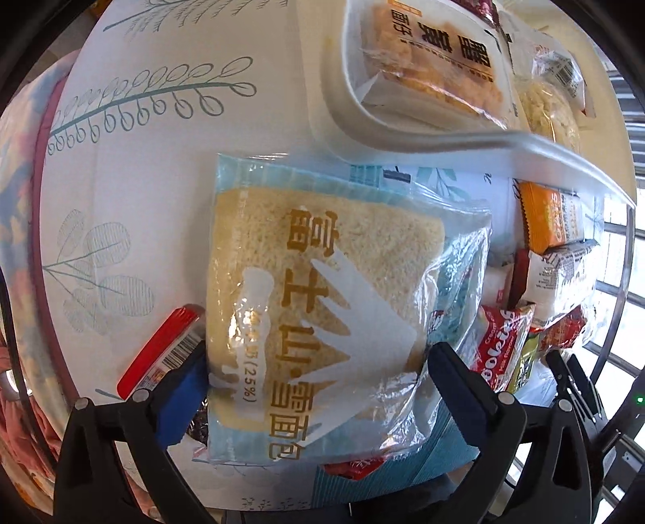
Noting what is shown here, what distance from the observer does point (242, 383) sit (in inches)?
3.22

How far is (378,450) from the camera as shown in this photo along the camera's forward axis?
9.6cm

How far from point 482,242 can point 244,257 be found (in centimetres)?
10.8

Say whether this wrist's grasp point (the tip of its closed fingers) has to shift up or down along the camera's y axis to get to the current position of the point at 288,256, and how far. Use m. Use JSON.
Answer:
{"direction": "up", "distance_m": 0.040}

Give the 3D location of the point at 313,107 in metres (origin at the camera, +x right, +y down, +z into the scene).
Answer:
(-0.003, -0.065, 0.082)

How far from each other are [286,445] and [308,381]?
0.04m

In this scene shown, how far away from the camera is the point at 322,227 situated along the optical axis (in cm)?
8.0

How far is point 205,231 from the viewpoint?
0.09 m

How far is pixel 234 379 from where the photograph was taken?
8.1cm

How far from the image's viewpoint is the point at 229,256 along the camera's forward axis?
77mm

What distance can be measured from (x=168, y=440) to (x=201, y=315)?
0.188 ft

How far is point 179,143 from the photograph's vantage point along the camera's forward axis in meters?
0.08

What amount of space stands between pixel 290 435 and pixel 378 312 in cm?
6.4

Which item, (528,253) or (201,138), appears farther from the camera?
(528,253)

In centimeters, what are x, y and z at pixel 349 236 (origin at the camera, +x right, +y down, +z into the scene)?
(1.0, -1.2, 8.3)

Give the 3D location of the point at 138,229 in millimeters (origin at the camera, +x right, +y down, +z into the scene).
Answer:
(-78, -19, 84)

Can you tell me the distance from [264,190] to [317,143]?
0.03 meters

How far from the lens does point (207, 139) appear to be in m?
0.08

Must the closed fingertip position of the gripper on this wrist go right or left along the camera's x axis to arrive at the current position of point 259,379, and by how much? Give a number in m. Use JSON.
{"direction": "left", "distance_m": 0.022}

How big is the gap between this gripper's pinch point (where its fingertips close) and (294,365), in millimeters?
48

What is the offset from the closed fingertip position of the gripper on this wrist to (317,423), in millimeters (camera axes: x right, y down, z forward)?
(-1, 26, -42)

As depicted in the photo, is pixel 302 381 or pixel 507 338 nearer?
pixel 302 381

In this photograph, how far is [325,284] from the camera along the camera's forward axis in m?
0.08

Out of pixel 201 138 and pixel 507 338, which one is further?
pixel 507 338
